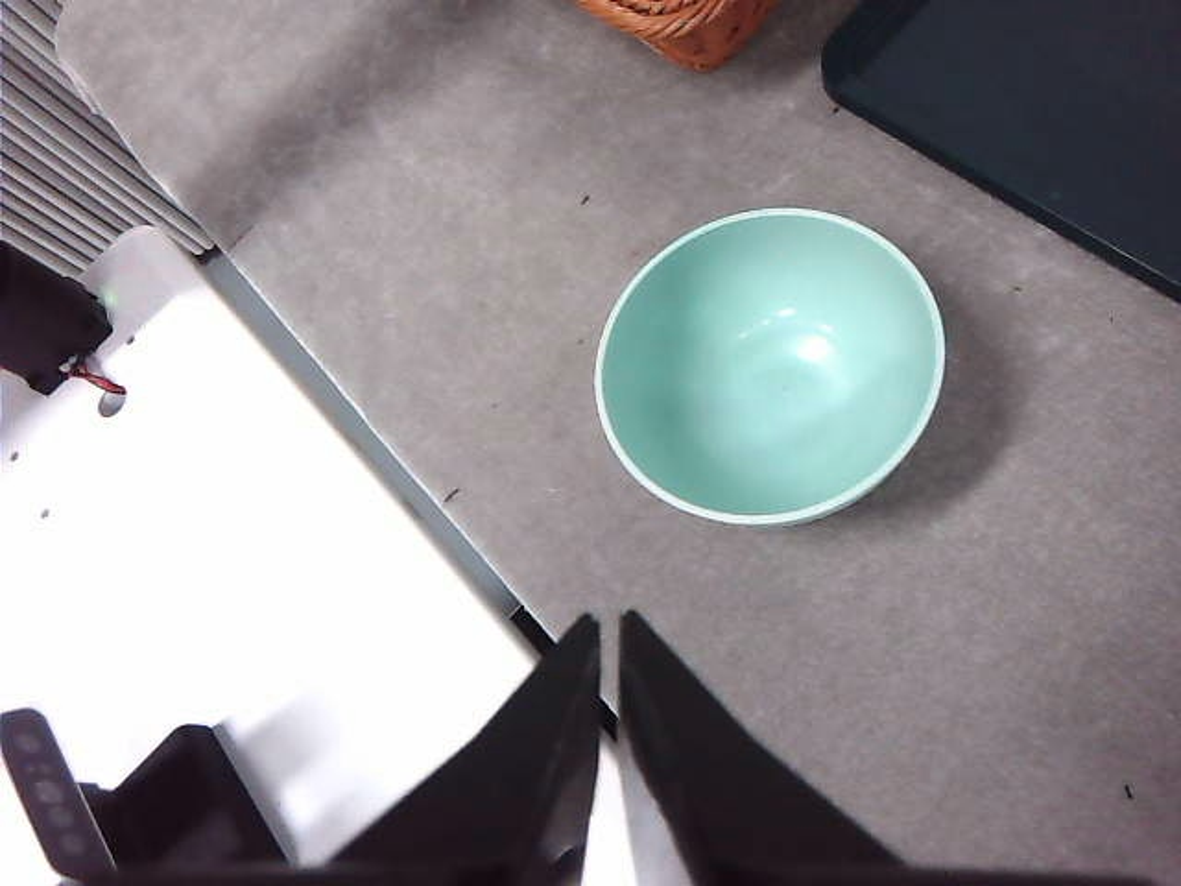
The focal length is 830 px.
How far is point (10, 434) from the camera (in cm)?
48.5
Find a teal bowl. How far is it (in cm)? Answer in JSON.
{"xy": [768, 370], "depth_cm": 34.3}
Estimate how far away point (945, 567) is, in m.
0.299
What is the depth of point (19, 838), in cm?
38.4
